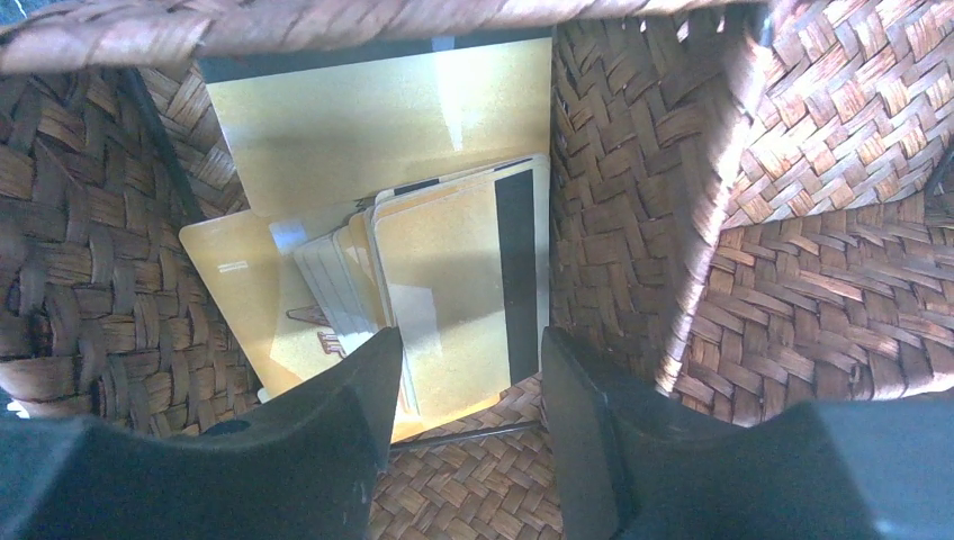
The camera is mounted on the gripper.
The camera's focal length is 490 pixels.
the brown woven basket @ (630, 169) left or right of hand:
right
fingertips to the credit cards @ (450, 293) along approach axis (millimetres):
9
